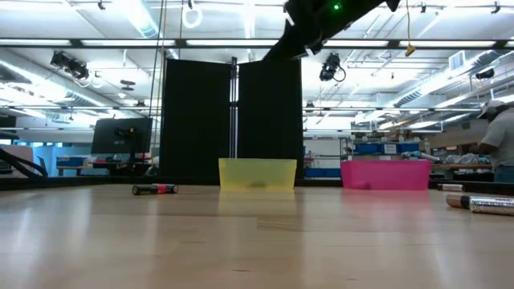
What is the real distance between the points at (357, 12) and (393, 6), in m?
0.051
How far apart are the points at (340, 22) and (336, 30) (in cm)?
1.2
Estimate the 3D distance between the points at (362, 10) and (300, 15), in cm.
11.4
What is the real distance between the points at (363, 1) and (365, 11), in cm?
1.8
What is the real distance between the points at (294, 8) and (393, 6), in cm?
15.9
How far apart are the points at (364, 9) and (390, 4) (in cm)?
4.1
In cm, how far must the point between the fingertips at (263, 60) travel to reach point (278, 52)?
3.2
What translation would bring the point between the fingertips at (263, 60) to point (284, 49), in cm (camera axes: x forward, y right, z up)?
-2.7, 3.3, 0.9
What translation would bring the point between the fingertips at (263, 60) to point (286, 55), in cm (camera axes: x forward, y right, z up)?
-2.7, 3.5, -0.1
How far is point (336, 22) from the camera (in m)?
0.386
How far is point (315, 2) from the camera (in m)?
0.381
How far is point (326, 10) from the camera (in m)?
0.381
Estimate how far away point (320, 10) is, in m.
0.384
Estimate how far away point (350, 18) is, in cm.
37.9
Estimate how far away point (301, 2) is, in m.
0.328
